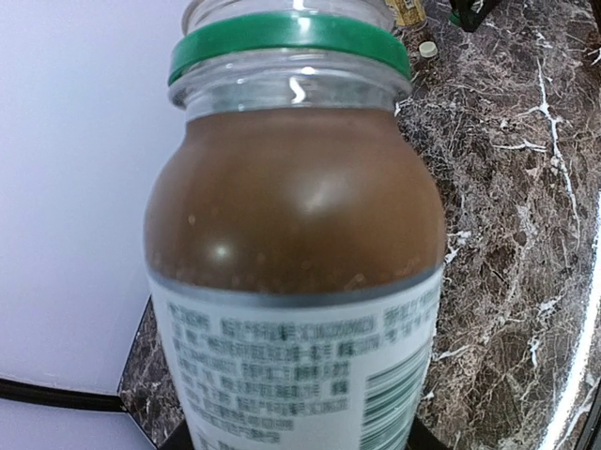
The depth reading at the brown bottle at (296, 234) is 41 mm.
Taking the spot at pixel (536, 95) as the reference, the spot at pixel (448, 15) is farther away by 136 mm.
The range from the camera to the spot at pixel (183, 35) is 564 mm.
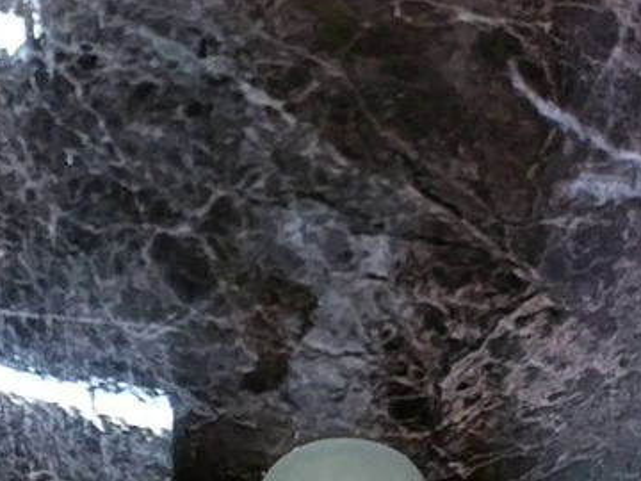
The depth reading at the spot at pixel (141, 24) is 77 mm.
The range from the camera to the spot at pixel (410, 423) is 92 mm.
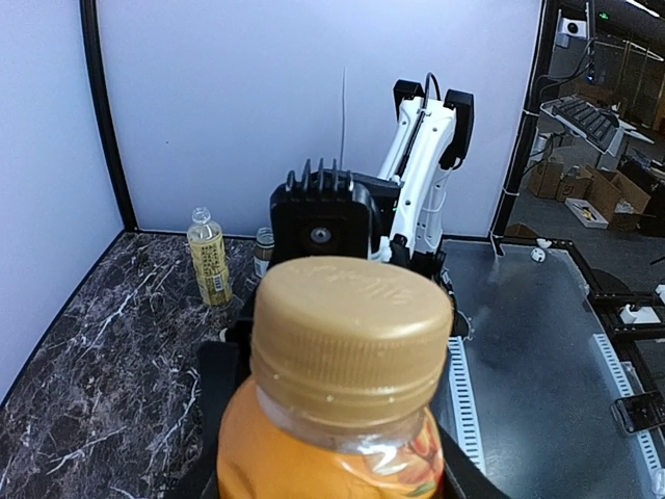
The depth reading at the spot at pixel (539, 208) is 2601 mm.
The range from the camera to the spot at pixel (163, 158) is 831 mm.
